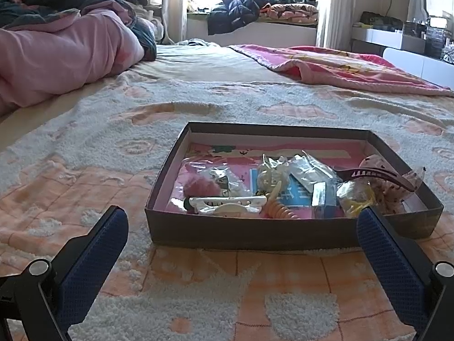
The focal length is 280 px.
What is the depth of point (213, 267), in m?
0.217
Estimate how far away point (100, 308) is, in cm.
15.8
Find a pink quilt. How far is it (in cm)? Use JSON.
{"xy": [310, 64], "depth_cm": 86.9}
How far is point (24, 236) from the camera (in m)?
0.207
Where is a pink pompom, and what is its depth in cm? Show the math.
Location: (196, 187)
Opposite edges: (183, 186), (218, 185)
Apparent size = sqrt((218 - 183)**2 + (186 - 185)**2) = 35 px
True size ~ 3.5 cm
Depth = focal length * true size / apparent size = 280 * 3.5 / 35 = 28.0 cm
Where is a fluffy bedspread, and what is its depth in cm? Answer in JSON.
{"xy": [293, 340], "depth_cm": 15.0}
